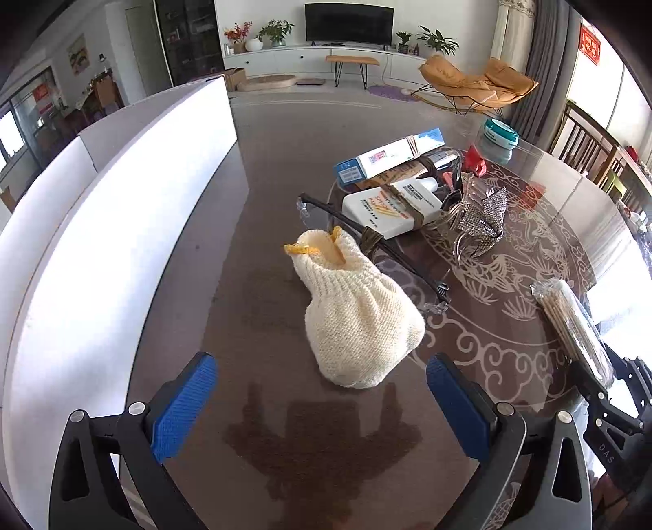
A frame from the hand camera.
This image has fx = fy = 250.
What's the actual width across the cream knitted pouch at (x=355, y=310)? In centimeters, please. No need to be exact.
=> around 5 cm
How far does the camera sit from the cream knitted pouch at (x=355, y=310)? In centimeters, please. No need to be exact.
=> around 12 cm
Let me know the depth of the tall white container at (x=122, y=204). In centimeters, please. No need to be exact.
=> around 13 cm
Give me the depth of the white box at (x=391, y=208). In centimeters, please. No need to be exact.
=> around 20 cm
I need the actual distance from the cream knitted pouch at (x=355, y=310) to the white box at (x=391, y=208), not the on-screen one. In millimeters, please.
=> around 112 mm
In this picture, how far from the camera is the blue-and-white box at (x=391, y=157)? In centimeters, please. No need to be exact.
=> around 21 cm
